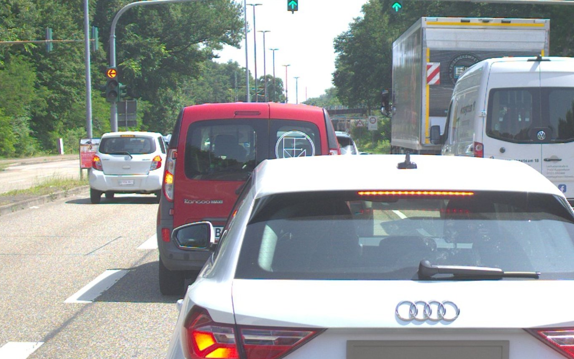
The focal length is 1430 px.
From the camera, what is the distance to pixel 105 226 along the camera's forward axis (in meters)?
22.8

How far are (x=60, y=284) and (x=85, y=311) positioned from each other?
219cm

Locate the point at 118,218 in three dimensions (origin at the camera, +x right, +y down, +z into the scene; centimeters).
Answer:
(-291, 67, 2493)

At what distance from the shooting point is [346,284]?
4533 millimetres

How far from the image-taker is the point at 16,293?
44.4ft

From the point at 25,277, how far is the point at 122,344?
16.1 feet

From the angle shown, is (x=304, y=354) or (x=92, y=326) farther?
(x=92, y=326)

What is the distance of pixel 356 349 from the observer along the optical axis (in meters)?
4.49

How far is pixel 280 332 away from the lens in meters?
4.50

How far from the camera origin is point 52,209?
27187 millimetres

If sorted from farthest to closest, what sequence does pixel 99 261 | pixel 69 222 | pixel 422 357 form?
pixel 69 222 > pixel 99 261 > pixel 422 357

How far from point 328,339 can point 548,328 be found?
27.1 inches

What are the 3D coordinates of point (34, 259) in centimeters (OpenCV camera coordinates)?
(-301, 94, 1716)

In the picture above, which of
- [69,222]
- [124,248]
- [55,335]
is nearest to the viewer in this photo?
[55,335]

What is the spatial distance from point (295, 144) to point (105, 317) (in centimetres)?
231

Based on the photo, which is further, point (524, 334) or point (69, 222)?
point (69, 222)

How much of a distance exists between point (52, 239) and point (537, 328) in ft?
52.4

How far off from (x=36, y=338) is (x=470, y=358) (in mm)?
6397

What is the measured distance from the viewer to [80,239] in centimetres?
2021

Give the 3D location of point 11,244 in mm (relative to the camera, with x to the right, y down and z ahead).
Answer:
(-3684, 864, 19303)

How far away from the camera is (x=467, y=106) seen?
78.7 feet

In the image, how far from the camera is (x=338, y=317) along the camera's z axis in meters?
4.48

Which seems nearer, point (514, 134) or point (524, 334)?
point (524, 334)
